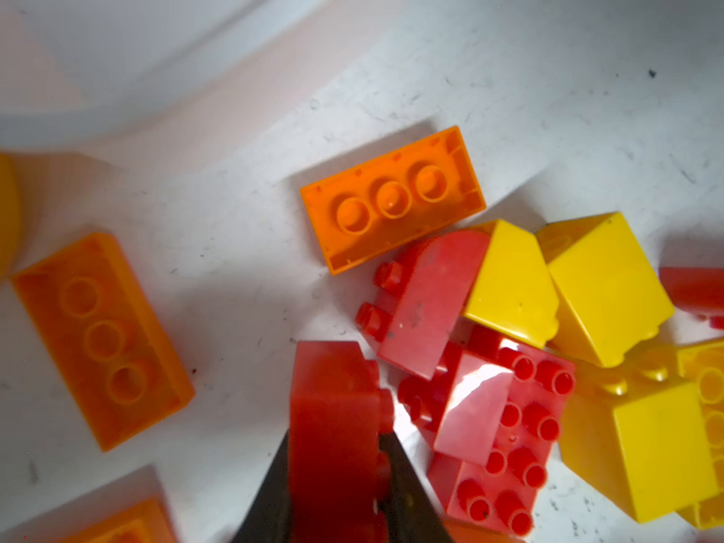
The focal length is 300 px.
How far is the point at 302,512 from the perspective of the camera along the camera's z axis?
0.217 ft

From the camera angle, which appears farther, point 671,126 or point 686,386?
point 671,126

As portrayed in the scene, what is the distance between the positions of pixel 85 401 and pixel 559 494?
193 mm

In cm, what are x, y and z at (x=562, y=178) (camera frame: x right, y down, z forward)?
(8.7, -3.8, 14.0)

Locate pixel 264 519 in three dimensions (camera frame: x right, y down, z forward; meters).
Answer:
(-0.020, 0.047, 0.061)

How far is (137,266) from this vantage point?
0.111 meters

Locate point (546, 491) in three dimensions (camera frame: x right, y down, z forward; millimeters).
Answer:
(80, 90, 142)

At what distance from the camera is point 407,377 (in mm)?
122

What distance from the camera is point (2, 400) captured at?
0.104 metres

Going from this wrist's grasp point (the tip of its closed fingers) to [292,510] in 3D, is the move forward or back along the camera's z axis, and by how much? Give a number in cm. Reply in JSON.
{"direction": "back", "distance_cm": 2.9}

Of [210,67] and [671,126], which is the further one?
[671,126]

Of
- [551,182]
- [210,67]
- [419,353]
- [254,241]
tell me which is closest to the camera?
[210,67]

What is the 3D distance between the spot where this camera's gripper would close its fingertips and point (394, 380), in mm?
40

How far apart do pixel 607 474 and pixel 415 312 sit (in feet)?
0.309

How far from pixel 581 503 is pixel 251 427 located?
14.8 centimetres

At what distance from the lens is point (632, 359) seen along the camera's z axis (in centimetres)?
12.8

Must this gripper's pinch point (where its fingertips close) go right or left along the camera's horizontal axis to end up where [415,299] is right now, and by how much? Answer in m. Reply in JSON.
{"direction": "right", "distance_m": 0.025}

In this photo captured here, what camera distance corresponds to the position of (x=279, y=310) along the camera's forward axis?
12.0 centimetres

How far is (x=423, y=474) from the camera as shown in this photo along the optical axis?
0.433 feet

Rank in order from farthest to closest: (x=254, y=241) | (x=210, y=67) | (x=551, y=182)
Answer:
(x=551, y=182), (x=254, y=241), (x=210, y=67)

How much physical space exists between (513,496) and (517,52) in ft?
0.543

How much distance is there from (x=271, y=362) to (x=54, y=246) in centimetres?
9.2

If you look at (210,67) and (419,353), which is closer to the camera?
(210,67)

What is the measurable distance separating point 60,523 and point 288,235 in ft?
0.439

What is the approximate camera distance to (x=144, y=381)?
0.331 feet

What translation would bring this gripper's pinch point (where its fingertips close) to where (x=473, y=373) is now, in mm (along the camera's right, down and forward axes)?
(43, -19, 6)

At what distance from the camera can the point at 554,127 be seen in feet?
0.456
